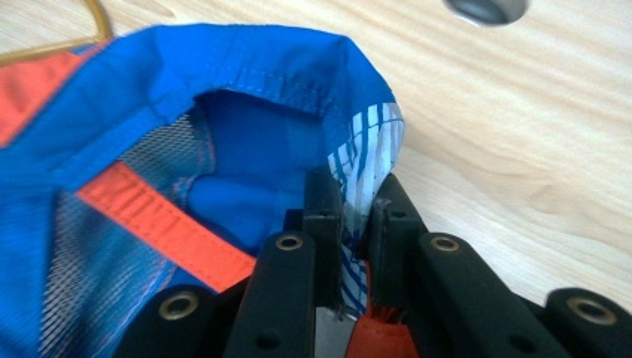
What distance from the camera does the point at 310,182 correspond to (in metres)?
0.092

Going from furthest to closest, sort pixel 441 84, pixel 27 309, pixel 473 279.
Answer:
1. pixel 441 84
2. pixel 27 309
3. pixel 473 279

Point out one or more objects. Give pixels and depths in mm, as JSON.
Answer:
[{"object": "orange strap", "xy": [160, 223], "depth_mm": 91}]

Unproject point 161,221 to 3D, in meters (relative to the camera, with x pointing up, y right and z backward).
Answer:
(-0.012, -0.043, -0.091)

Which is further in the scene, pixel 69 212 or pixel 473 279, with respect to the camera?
pixel 69 212

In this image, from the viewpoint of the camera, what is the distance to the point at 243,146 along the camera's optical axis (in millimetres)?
118

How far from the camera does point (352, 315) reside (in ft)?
0.272

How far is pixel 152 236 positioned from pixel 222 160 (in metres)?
0.040

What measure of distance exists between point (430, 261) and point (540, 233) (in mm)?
99

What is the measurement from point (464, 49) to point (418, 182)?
8.2 cm

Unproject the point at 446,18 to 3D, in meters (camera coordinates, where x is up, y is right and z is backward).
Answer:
(0.088, 0.072, -0.177)

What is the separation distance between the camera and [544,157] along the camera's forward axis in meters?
0.147

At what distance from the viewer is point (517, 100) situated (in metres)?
0.158

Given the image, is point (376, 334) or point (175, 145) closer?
point (376, 334)

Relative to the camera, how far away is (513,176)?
14.3 cm

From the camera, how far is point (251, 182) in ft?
0.381

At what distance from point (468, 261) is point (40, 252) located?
4.35 inches

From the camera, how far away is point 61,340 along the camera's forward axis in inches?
3.51
